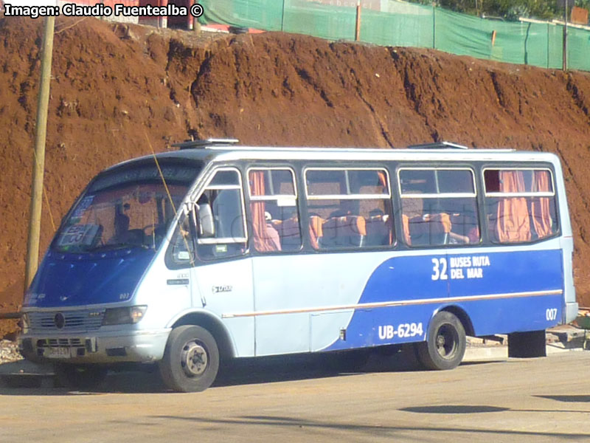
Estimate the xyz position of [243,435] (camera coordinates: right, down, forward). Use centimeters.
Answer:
(-41, 169, 841)

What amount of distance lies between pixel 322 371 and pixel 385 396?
4190mm

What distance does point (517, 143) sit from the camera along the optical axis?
109 ft

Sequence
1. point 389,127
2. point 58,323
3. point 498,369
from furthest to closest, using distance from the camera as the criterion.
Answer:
point 389,127 > point 498,369 > point 58,323

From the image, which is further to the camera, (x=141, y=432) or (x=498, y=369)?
(x=498, y=369)

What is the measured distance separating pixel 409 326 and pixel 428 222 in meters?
1.47

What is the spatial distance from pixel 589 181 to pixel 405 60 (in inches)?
286

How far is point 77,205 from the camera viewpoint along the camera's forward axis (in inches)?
509

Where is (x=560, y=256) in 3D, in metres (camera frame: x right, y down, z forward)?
(3.99, 0.53, 15.91)

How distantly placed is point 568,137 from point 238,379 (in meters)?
23.7

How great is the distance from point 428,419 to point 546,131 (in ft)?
88.3

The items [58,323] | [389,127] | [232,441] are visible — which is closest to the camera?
[232,441]

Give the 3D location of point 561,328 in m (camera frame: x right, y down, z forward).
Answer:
(5.09, 2.05, 20.27)

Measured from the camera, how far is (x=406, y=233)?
46.6ft

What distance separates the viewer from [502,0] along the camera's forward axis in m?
54.7

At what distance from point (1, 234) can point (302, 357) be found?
9400 mm

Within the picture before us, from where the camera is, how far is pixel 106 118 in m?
25.4

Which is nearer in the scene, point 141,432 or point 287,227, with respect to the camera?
point 141,432

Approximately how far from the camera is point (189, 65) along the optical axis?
27.9 m

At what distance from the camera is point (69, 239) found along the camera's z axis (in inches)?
492

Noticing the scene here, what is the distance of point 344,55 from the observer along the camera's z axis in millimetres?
31172

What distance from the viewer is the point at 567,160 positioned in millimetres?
34312

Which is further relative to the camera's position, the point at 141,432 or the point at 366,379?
the point at 366,379
